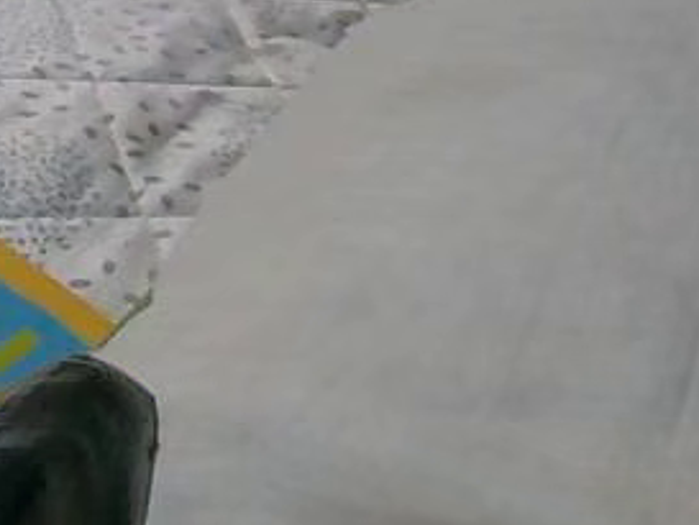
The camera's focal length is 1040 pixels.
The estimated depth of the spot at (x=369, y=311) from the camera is 23.0 cm.
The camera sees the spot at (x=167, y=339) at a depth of 25.3 cm.
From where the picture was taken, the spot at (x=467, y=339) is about 21.5 cm away.
